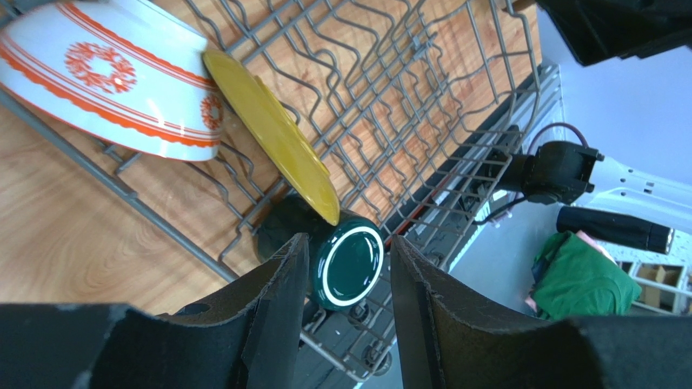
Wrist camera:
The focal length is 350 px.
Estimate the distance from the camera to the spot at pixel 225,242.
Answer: 31.7 cm
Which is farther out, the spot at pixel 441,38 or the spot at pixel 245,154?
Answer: the spot at pixel 441,38
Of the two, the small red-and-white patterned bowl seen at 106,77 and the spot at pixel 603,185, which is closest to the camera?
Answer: the small red-and-white patterned bowl seen at 106,77
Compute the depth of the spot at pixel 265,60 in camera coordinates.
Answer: 31.3 cm
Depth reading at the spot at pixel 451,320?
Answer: 6.2 cm
